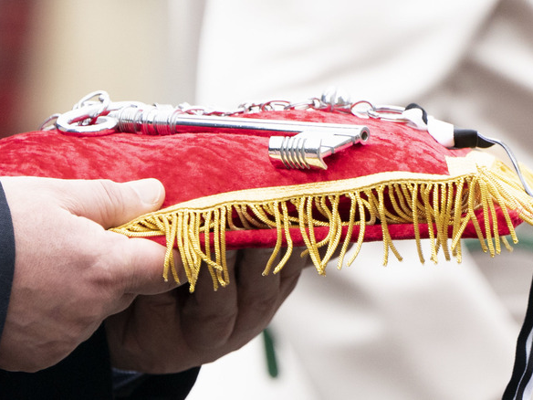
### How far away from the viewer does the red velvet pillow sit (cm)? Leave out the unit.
61.3

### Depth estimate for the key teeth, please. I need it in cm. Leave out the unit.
60.5

